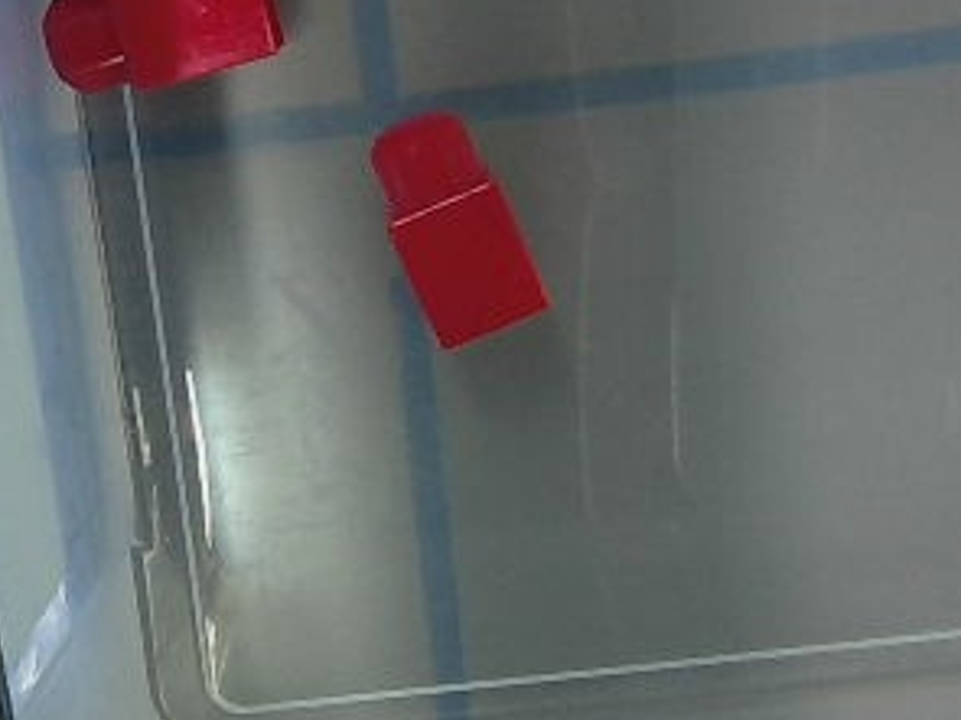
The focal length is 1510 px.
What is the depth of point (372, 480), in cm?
44.4
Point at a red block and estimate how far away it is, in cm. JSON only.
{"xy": [457, 239], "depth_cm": 38.7}
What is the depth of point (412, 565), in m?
0.450
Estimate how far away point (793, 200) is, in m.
0.427
